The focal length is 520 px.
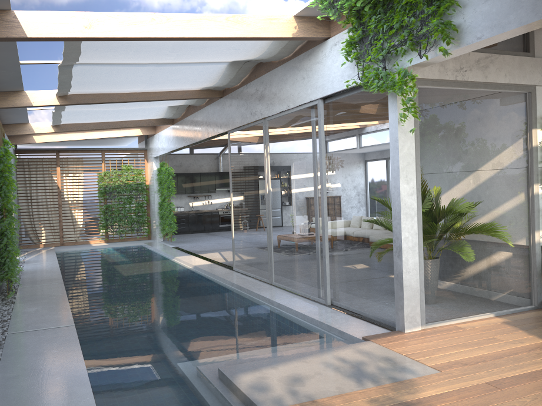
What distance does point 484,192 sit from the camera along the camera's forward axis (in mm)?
5942

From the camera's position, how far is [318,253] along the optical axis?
7086 millimetres

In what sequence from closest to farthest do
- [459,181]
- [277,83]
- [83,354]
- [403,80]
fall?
[403,80], [83,354], [459,181], [277,83]

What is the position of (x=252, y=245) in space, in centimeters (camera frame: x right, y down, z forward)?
(-32, 75, 926)

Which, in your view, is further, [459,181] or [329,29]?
[329,29]

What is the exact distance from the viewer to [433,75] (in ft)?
18.2

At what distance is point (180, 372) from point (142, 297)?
3.67 meters

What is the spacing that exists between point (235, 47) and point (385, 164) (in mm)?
2683

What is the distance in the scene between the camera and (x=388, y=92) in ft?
17.4

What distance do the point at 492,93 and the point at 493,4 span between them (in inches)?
77.2

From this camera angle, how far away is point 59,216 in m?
16.6

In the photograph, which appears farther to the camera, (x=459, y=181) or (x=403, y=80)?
(x=459, y=181)

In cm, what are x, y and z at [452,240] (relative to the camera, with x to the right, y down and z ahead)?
(200, 41, 576)

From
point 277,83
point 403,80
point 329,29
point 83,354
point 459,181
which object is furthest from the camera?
point 277,83

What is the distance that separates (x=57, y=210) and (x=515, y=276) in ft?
46.8

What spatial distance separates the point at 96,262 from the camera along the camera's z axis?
12737 mm

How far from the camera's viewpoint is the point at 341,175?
6607 millimetres

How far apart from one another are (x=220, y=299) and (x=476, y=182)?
4.00 m

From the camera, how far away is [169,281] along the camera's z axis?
9.58m

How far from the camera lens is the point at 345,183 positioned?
653 centimetres

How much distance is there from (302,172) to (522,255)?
2.98 metres

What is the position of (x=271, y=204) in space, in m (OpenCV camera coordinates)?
(0.01, 0.03, 8.43)
